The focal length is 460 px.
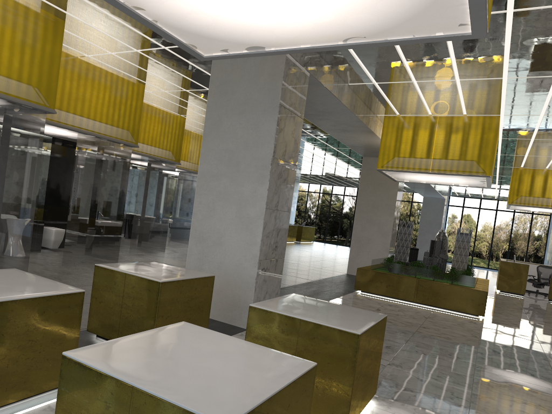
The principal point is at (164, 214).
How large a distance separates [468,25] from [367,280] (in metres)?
12.6

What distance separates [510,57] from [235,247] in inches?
257

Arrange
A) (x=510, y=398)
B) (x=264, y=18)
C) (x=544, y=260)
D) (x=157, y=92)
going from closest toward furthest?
1. (x=264, y=18)
2. (x=510, y=398)
3. (x=157, y=92)
4. (x=544, y=260)

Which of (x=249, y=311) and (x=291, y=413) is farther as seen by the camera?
(x=249, y=311)

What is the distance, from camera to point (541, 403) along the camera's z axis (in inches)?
270

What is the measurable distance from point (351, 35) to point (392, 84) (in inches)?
319

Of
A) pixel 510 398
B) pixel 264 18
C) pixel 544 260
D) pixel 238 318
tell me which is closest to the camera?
pixel 264 18

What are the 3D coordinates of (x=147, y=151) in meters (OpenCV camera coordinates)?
(-0.65, -2.44, 18.06)

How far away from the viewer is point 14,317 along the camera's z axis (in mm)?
4437

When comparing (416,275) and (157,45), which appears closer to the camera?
(157,45)

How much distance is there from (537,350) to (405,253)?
256 inches

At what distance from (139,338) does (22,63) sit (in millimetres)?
7536

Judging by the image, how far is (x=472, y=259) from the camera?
39.3m

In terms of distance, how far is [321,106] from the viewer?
12581 millimetres

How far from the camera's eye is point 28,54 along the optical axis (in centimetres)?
952

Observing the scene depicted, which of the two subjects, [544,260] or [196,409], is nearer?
[196,409]

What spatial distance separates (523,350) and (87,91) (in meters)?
12.3

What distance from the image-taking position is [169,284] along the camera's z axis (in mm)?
6543

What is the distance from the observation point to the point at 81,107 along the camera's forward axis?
42.4 feet

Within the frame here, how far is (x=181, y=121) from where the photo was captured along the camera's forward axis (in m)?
19.7

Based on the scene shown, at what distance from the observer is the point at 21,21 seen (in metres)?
9.28

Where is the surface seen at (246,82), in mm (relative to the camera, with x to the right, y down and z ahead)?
(1640, -2625, 9163)

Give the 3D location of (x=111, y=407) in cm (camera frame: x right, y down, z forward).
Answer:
(-34, 121, 288)
